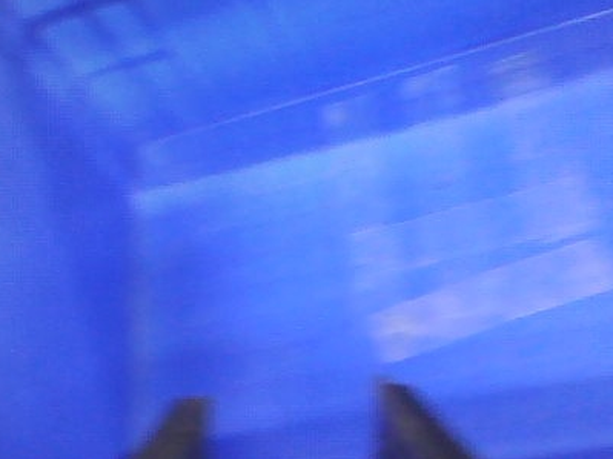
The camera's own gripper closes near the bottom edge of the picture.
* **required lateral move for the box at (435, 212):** right
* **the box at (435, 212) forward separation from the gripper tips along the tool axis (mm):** 327
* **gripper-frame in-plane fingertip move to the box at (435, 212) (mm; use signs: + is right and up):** 88, -70
